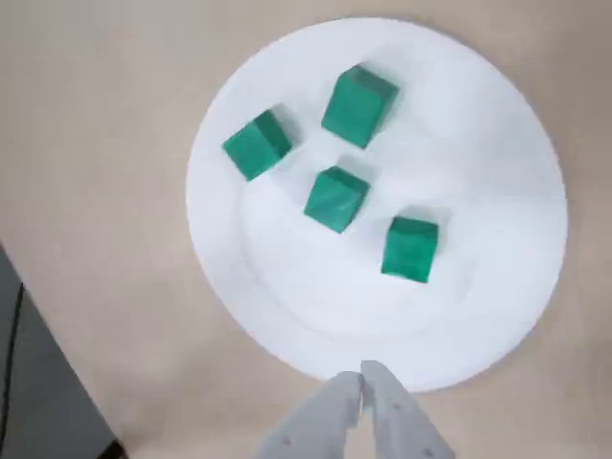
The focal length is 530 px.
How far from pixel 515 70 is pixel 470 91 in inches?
0.76

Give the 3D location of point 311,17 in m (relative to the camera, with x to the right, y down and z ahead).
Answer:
(-0.013, -0.084, 0.197)

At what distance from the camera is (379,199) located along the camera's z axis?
213 millimetres

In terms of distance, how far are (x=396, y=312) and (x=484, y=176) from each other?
0.074 metres

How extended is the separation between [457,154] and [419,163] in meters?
0.016

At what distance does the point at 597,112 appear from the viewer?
0.168 metres

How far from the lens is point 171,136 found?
0.240 m

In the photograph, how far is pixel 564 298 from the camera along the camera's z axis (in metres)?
0.197

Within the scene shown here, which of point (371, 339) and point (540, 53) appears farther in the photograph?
point (371, 339)

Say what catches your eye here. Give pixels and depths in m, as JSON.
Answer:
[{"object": "plate", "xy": [478, 171], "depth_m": 0.191}]

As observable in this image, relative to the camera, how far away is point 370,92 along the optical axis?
17.4cm

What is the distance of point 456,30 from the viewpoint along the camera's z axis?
0.176 metres

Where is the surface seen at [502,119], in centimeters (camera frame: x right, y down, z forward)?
(5.7, -3.9, 17.8)

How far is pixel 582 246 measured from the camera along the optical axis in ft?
0.614

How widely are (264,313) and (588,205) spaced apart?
164mm

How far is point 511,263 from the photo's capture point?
198 mm
